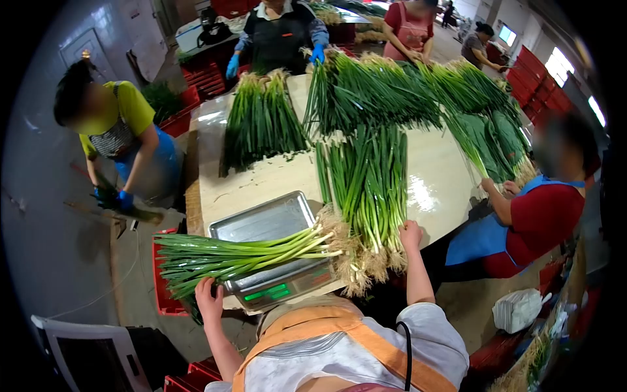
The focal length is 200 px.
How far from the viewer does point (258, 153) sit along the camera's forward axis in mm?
856

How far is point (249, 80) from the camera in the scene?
1.095 meters

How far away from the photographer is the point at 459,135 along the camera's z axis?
0.957m

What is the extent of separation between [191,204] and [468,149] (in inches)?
60.11

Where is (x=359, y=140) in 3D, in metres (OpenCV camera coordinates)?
(0.225, -0.241, 0.860)

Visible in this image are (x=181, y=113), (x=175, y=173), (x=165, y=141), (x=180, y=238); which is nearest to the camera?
(x=180, y=238)

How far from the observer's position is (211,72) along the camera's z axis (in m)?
2.036

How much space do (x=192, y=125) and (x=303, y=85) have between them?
72.1 centimetres

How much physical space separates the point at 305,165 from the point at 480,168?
3.383 ft

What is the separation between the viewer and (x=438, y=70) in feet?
3.917

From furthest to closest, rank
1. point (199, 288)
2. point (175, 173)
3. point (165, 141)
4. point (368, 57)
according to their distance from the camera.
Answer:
point (368, 57), point (175, 173), point (165, 141), point (199, 288)

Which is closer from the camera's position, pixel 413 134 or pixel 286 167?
pixel 286 167

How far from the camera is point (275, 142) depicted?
2.845ft

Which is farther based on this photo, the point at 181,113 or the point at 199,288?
the point at 181,113

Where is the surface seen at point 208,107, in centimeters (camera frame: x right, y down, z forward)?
(-63.7, -54.8, 108.0)

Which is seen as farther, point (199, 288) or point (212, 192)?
point (212, 192)

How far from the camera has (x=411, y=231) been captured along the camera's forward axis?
592 mm

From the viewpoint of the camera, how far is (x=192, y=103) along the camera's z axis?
1808 millimetres

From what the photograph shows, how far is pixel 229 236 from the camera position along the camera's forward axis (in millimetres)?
597

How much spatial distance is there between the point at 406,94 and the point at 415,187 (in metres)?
0.578

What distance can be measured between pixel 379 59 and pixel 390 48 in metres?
0.386

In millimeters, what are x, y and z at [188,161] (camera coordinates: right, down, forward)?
(-616, -166, 890)

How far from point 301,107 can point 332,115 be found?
7.58 inches
